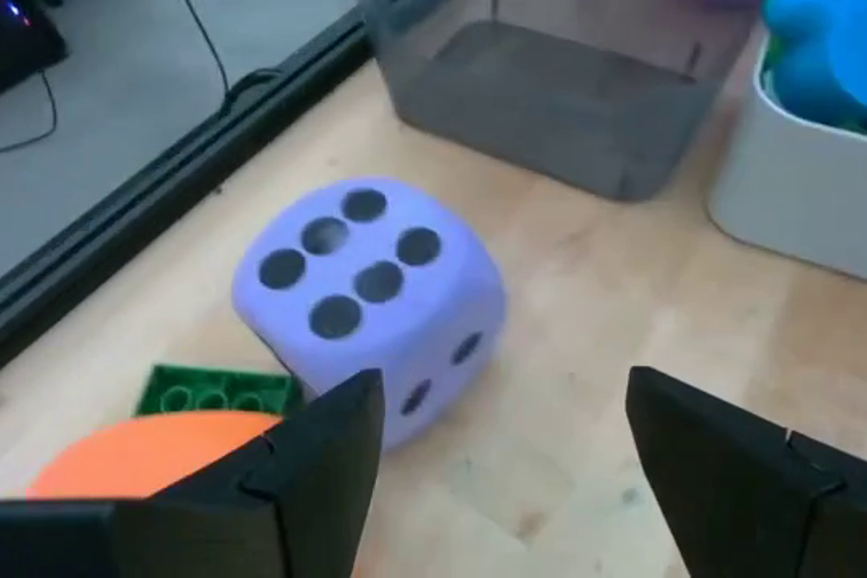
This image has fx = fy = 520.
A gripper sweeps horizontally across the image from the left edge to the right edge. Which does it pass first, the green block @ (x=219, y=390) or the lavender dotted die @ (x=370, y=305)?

The green block

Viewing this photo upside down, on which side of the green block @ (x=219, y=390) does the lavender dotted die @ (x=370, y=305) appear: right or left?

Left

